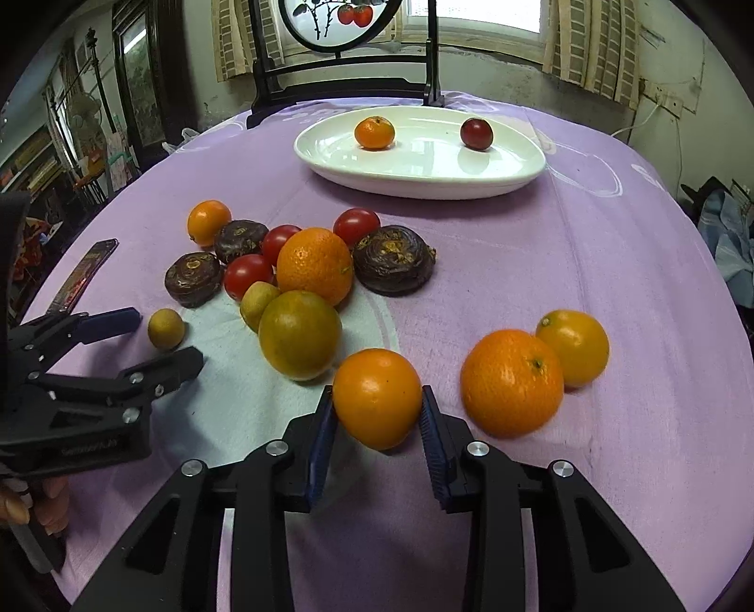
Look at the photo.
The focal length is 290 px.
Q: Report the depth value at the white oval plate located at x=424, y=186. No need to be exact.
A: It's 18 cm away.
Q: Tell me the width of the green-orange citrus located at x=299, y=334 in the real world. No need to be exact.
A: Approximately 4 cm.
Q: How much distance separates the camera from the green-orange citrus located at x=299, y=334? No need to be exact.
A: Depth: 11 cm.
